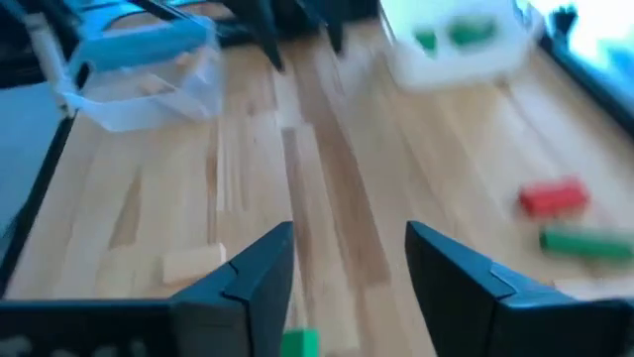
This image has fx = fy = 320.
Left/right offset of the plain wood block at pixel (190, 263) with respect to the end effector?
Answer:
14.8 cm left
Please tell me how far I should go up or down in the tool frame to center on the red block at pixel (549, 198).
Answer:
8.1 cm down
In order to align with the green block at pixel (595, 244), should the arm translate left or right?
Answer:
Right
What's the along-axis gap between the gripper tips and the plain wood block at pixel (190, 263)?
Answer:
18.2 cm
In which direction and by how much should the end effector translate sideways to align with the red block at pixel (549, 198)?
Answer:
22.5 cm right
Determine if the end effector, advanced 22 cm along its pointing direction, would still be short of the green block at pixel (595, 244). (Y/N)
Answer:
N
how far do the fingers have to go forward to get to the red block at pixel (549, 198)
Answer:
21.0 cm
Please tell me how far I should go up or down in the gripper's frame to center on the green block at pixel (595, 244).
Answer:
10.9 cm down
